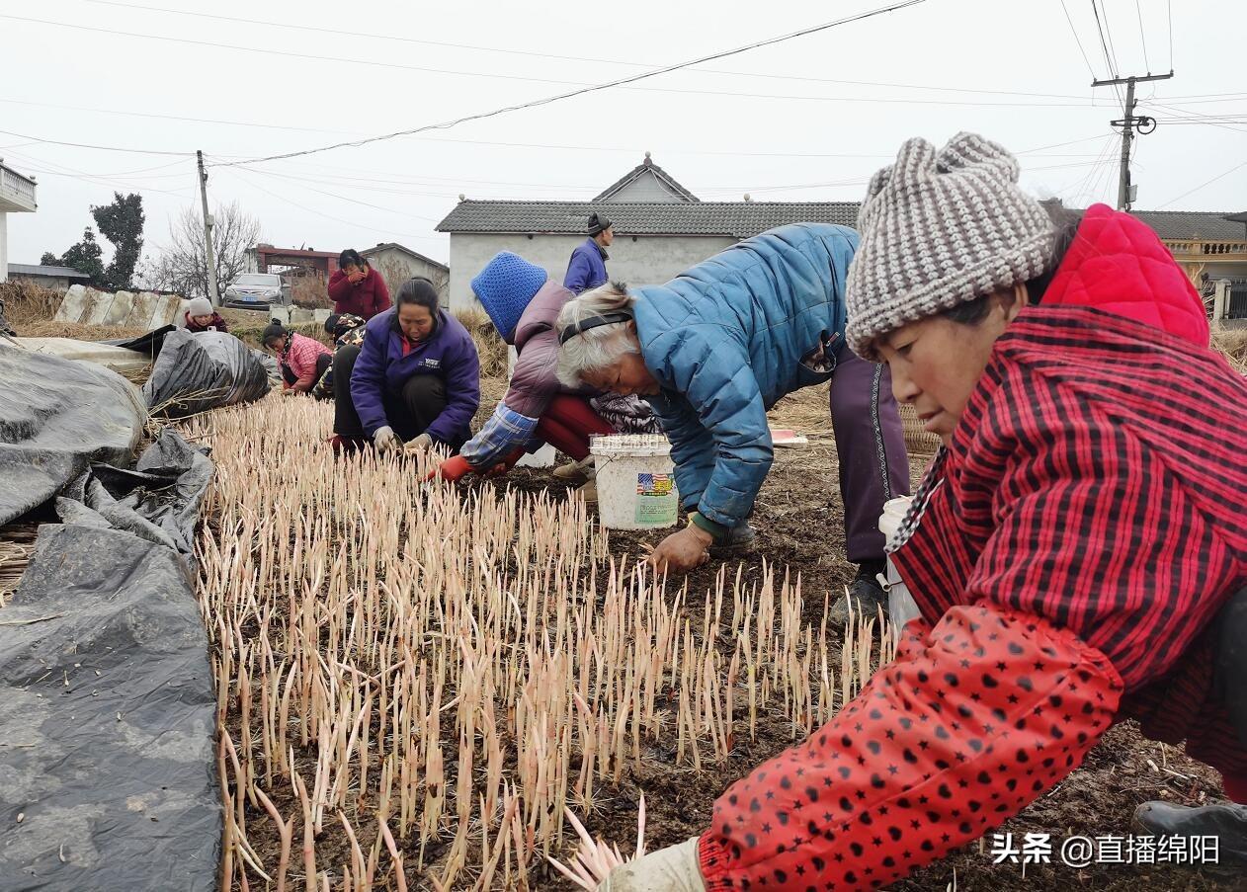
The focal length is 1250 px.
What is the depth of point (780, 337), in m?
2.97
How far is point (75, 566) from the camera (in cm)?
243.1
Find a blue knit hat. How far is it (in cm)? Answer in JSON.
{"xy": [508, 289], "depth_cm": 404.4}
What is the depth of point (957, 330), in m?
1.67
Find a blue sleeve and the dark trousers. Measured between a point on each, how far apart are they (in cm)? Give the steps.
Blue sleeve: pixel (719, 416), depth ≈ 283.4 cm
Dark trousers: pixel (866, 449), depth ≈ 279.4 cm
Gap in the image plane ≈ 33.3 cm
Depth gap = 283.4 − 279.4 = 4.0 cm
Straight-line distance = √(gap in the image plane² + depth gap²) = √(33.3² + 4.0²) = 33.5 cm
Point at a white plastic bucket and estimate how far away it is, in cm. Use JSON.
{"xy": [893, 578], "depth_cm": 241.8}
